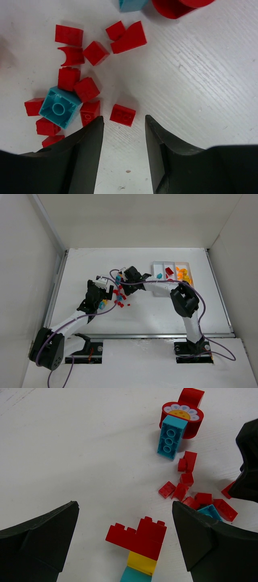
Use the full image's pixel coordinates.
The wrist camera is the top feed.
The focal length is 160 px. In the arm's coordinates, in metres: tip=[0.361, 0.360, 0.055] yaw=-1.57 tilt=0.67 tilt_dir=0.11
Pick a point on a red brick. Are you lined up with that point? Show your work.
Red brick: pixel (49, 140)
Spot straight below the gripper: (126, 113)
Gap right in the picture ~ -0.090 m
Gap up in the picture ~ -0.035 m
Picture right, in the arm's axes = (cos(yaw), sin(yaw)) = (cos(-1.57), sin(-1.57)) = (0.001, -1.000)
Picture up, in the arm's axes = (-sin(yaw), cos(yaw)) = (1.000, 0.001)
Move = gap right * picture right + gap up * picture up = -0.090 * (0.001, -1.000) + (-0.035) * (1.000, 0.001) = (-0.035, 0.090) m
Goal = tip + move = (0.361, 0.360) + (-0.035, 0.090) = (0.326, 0.450) m
Distance to move = sqrt((-0.035)**2 + 0.090**2) = 0.097 m
Lined up (within 0.02 m)? 0.097 >= 0.02, so no
